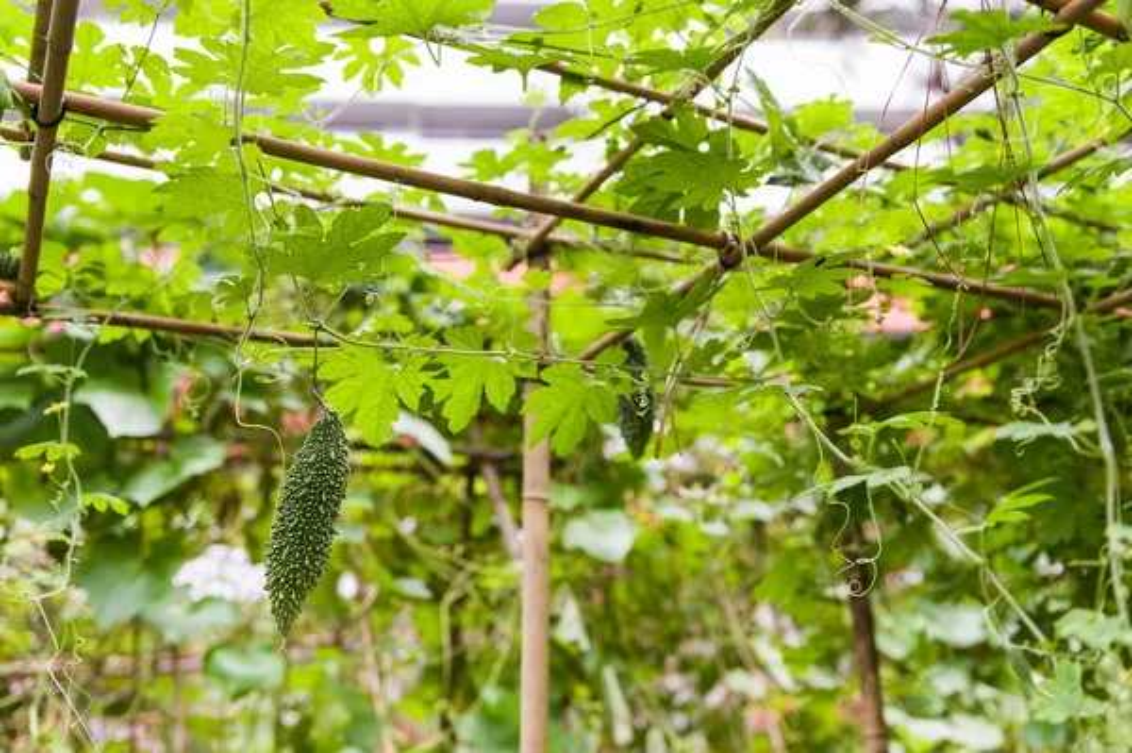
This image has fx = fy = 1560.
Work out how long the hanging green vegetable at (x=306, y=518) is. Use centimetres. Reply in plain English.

In the real world, the longest dimension of the hanging green vegetable at (x=306, y=518) is about 19.6 cm.

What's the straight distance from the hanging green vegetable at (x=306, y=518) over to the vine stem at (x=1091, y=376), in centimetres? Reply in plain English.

The hanging green vegetable at (x=306, y=518) and the vine stem at (x=1091, y=376) sit about 76.6 cm from each other.

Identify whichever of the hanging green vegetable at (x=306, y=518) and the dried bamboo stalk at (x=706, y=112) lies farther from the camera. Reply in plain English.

Of the hanging green vegetable at (x=306, y=518) and the dried bamboo stalk at (x=706, y=112), the more distant from the viewpoint is the dried bamboo stalk.

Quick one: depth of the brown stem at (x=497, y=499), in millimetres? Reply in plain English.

The distance from the camera to the brown stem at (x=497, y=499) is 2659 mm.

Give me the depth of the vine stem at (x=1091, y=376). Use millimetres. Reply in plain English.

The distance from the camera to the vine stem at (x=1091, y=376) is 1517 mm.

